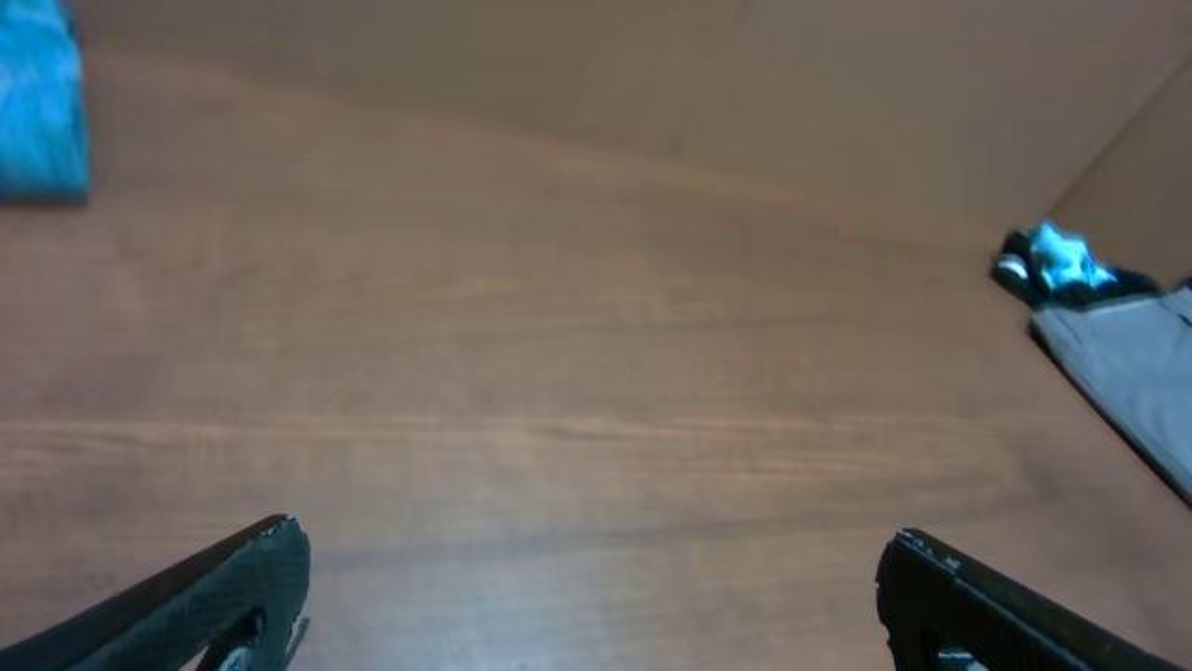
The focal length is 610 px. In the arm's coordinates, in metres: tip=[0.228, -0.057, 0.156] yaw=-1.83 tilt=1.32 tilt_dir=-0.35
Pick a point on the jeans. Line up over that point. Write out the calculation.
Jeans: pixel (38, 101)
Spot straight below the gripper: below the picture
Gap right in the picture ~ -0.265 m
Gap up in the picture ~ 0.267 m
Picture right, in the arm's axes = (cos(yaw), sin(yaw)) = (cos(-1.83), sin(-1.83)) = (-0.256, -0.967)
Picture up, in the arm's axes = (-sin(yaw), cos(yaw)) = (0.967, -0.256)
Move = gap right * picture right + gap up * picture up = -0.265 * (-0.256, -0.967) + 0.267 * (0.967, -0.256) = (0.326, 0.188) m
Target = tip + move = (0.228, -0.057) + (0.326, 0.188) = (0.554, 0.131) m
Length of the move = sqrt(0.326**2 + 0.188**2) = 0.376 m
Lined up already (within 0.02 m)? 0.376 >= 0.02, so no
